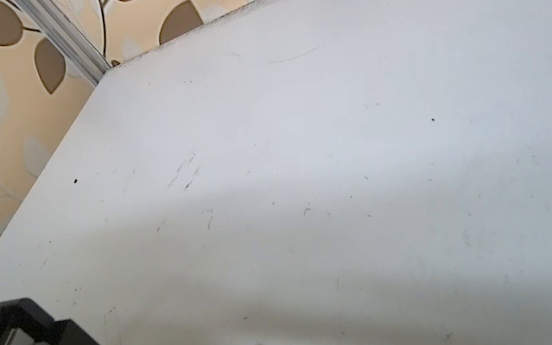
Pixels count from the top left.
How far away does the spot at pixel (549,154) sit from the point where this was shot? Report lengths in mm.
roughly 237 millimeters
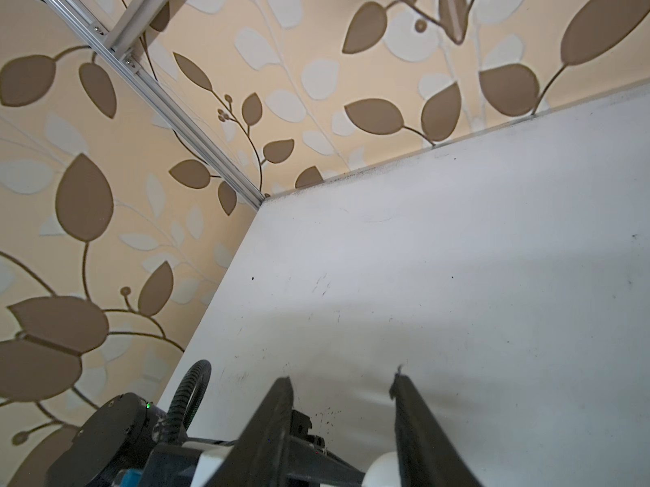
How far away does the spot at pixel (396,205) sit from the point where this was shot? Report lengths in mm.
roughly 464 millimeters
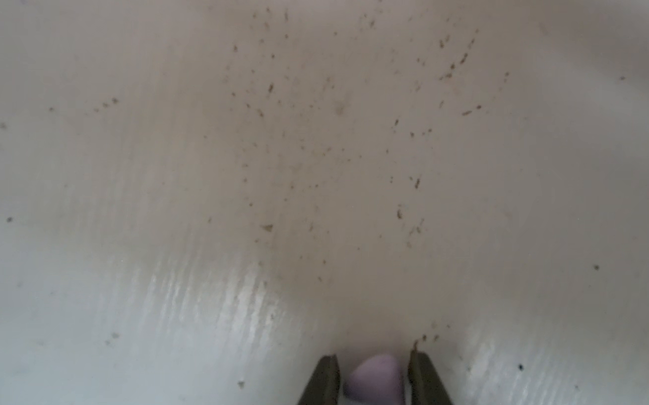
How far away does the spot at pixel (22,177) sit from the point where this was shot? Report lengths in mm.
roughly 105 millimeters
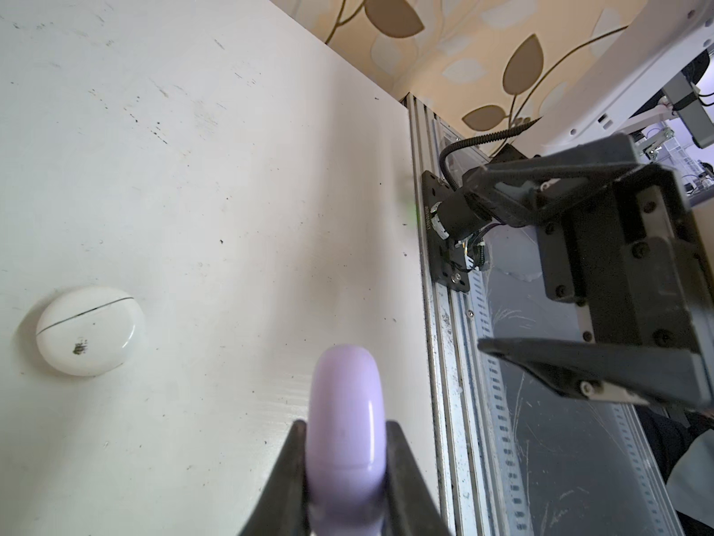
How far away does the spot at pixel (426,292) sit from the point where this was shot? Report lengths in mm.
roughly 390 millimeters
